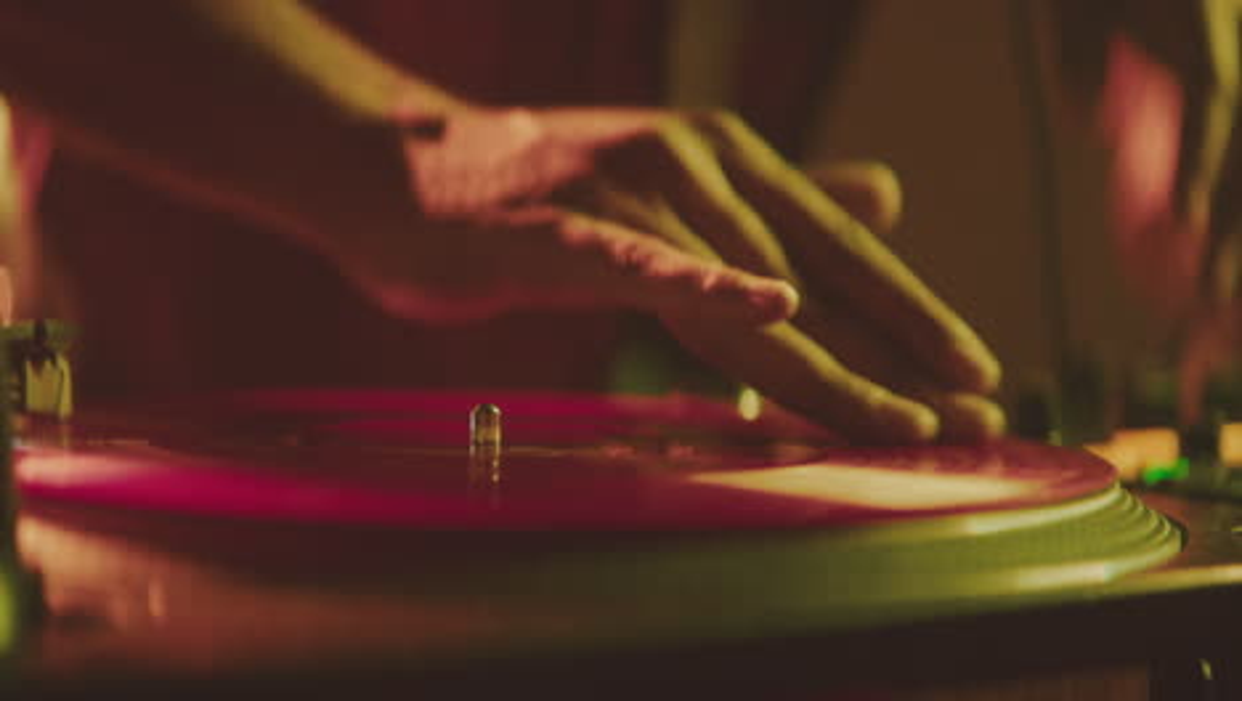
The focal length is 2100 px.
How far is the surface at column 678, row 293 located from the turntable platter at column 529, row 463 in cm? Number only.
=> 7.2
How far is the surface at column 149, row 574 located from the surface at column 972, row 428 in cm? Number only.
=> 28.3
From where this photo was taken, how far away is the surface at column 972, row 428 in cm? Number only.
=> 65.2
What's the camera's distance to the surface at column 667, row 155 in cm? Number only.
=> 61.7
For this image, is the camera closer to the surface at column 678, row 293 or not, when compared with the surface at column 149, row 574?
=> No
How far off is the turntable platter at column 529, row 463 from whoever took this picture in cm? Number only.
=> 60.7
